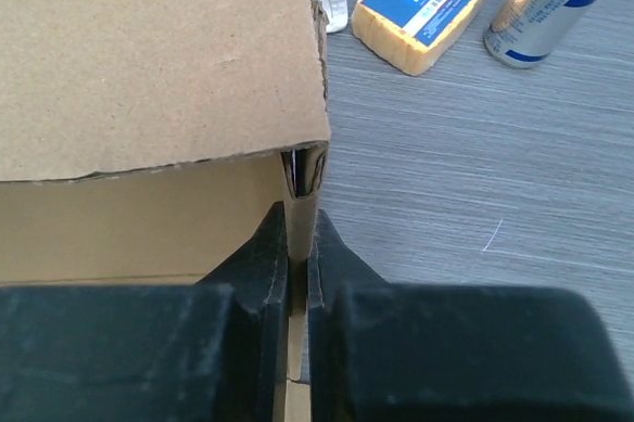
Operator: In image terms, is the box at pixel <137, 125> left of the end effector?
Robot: yes
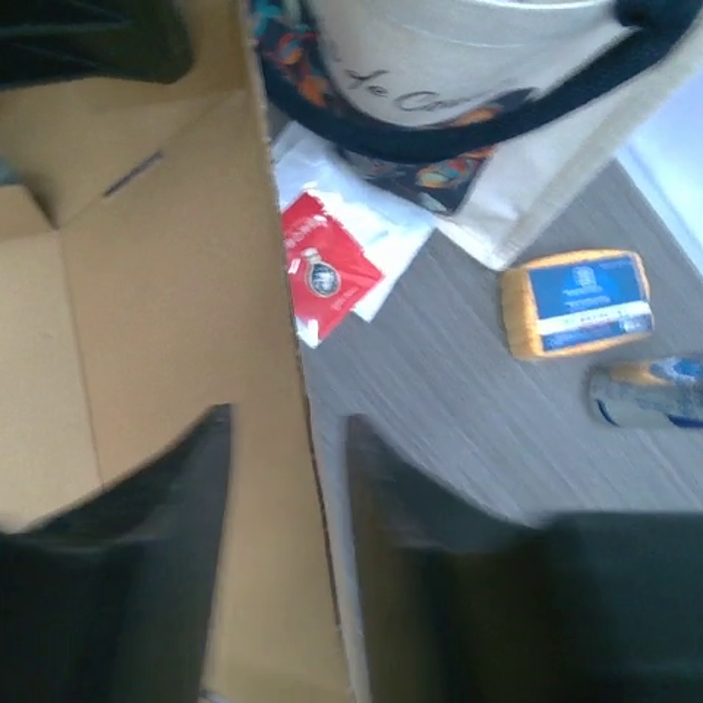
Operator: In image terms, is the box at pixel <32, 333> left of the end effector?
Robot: yes
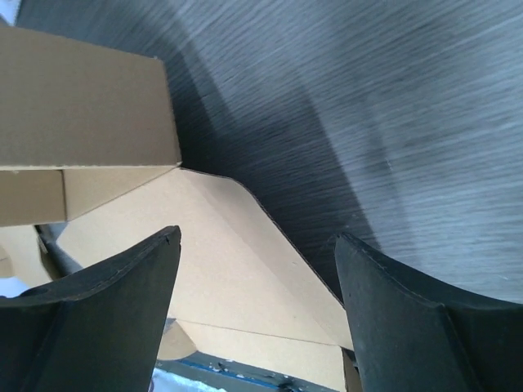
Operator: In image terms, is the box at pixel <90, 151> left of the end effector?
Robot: yes
